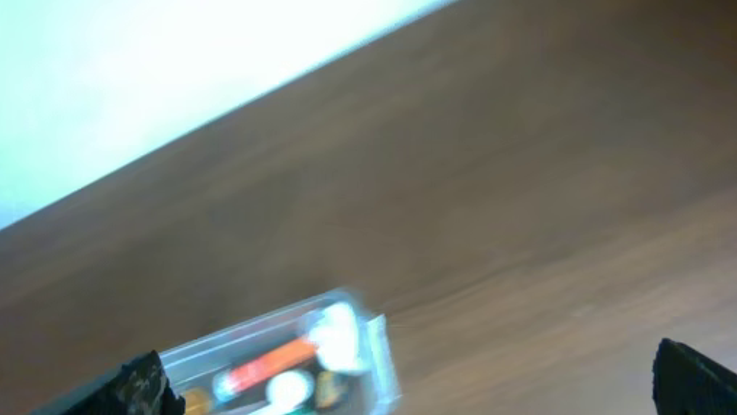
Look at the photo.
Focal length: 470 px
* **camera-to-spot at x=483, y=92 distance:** 611 millimeters
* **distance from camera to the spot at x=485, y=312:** 512 millimeters
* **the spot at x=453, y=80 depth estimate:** 633 millimeters
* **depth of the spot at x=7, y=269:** 799 millimeters
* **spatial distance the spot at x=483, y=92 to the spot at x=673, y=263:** 301 millimeters
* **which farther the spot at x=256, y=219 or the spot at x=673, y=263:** the spot at x=256, y=219
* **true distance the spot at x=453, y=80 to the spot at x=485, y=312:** 313 millimeters
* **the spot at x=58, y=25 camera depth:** 571 millimeters
